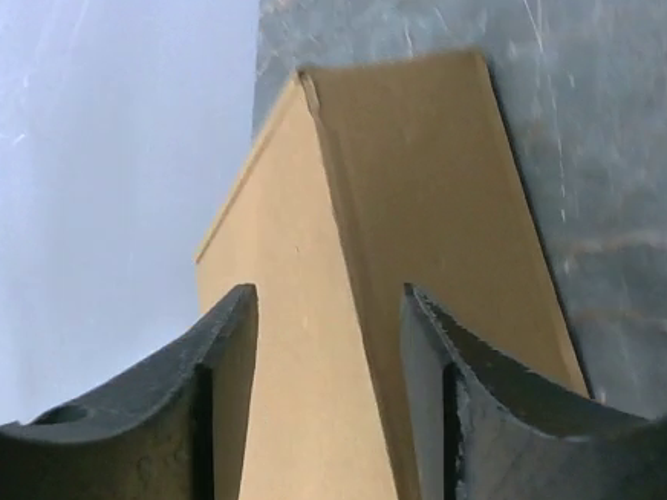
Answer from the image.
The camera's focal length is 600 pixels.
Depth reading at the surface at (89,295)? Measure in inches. roughly 19.7 inches
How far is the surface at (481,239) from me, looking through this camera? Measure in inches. roughly 6.8 inches
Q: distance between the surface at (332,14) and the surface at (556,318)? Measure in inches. roughly 7.8 inches
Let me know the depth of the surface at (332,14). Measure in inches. roughly 11.7 inches
